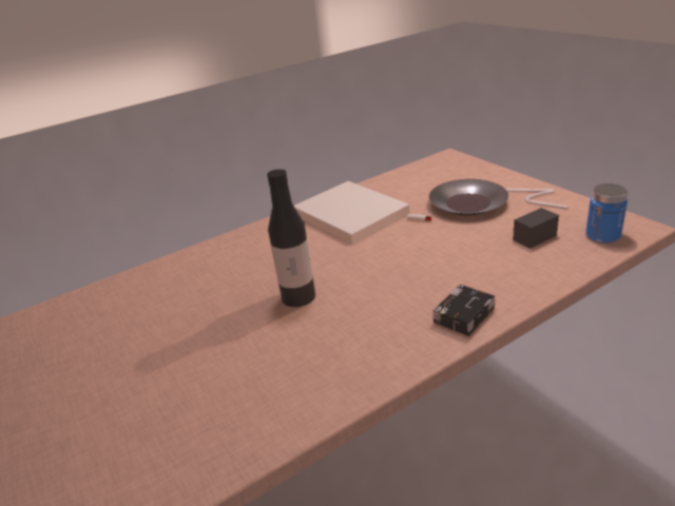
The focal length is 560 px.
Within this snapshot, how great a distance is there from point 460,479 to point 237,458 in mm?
943

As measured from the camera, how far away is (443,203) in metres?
1.18

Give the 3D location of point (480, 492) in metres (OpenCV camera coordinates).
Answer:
(0.361, 0.605, 1.412)

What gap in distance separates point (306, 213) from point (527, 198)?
1.519ft

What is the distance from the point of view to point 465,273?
969 millimetres

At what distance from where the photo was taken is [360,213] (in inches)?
45.35

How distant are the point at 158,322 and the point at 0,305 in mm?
1870

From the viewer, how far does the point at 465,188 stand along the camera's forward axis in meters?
1.23

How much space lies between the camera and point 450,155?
1.42 m

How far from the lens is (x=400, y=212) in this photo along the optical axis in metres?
1.15

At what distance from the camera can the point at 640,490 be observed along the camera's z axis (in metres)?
1.37

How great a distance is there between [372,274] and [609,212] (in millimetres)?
421

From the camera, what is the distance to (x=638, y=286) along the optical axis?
80.66 inches

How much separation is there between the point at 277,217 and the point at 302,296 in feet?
0.48

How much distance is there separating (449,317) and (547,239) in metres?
0.32

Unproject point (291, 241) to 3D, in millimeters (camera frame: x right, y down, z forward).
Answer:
(-71, -17, 874)

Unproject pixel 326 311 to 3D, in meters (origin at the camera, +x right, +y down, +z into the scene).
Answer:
(-0.018, 0.096, 0.920)

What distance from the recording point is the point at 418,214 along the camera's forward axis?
1.15 meters
